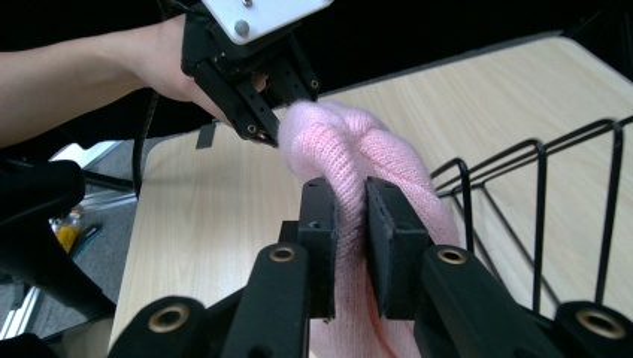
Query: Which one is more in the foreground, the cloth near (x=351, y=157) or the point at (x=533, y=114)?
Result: cloth near (x=351, y=157)
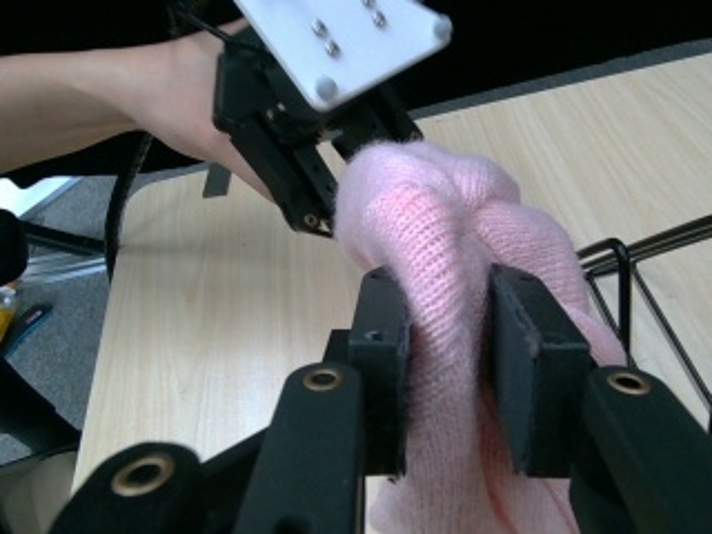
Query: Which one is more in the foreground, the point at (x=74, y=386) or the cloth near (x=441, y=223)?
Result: cloth near (x=441, y=223)
